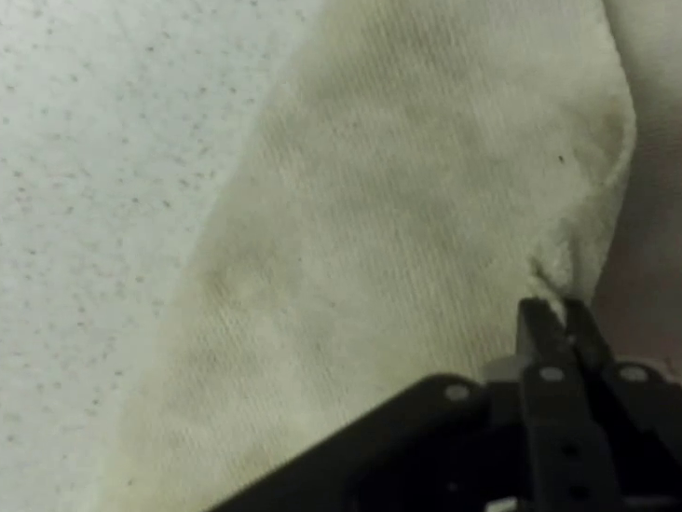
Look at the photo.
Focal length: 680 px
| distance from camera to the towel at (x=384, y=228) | 20.2 cm. |
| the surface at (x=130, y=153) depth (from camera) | 21.8 cm. |
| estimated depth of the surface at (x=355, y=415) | 21.6 cm. |
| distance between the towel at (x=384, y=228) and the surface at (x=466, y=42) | 5.8 cm. |
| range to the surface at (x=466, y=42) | 19.0 cm. |
